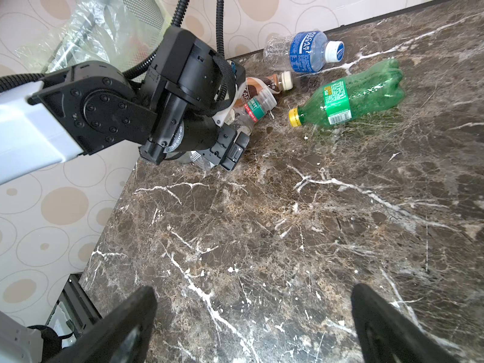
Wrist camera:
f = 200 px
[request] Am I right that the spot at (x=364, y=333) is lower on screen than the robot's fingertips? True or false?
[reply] true
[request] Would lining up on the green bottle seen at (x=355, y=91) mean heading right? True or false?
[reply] true
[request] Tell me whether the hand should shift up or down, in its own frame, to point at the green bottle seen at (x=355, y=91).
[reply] up
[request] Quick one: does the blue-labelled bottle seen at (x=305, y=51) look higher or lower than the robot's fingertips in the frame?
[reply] higher
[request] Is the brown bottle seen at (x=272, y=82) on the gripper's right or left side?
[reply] right
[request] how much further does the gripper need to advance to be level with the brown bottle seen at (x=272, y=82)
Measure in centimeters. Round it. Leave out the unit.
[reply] 39
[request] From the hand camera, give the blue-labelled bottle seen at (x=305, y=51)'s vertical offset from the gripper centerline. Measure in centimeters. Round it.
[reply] up: 12
